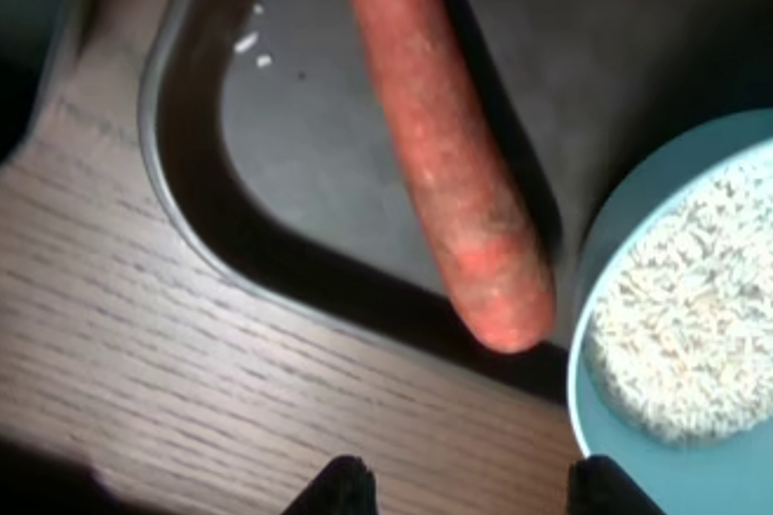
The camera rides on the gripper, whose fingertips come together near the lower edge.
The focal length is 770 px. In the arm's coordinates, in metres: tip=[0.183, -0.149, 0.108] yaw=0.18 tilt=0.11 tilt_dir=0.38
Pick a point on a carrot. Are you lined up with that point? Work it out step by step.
Carrot: at (461, 186)
Going straight down, the gripper lands at: (417, 200)
Gap right in the picture ≈ 0.010 m
Gap up in the picture ≈ 0.003 m
Picture right, in the arm's axes = (cos(yaw), sin(yaw)) = (cos(0.18), sin(0.18)) = (0.984, 0.179)
Picture up, in the arm's axes = (-sin(yaw), cos(yaw)) = (-0.179, 0.984)
Move = gap right * picture right + gap up * picture up = 0.010 * (0.984, 0.179) + 0.003 * (-0.179, 0.984) = (0.009, 0.005) m
Goal = tip + move = (0.183, -0.149) + (0.009, 0.005) = (0.192, -0.144) m
Length of the move = sqrt(0.009^2 + 0.005^2) = 0.010 m
Lined up (within 0.02 m)? 0.010 < 0.02, so yes
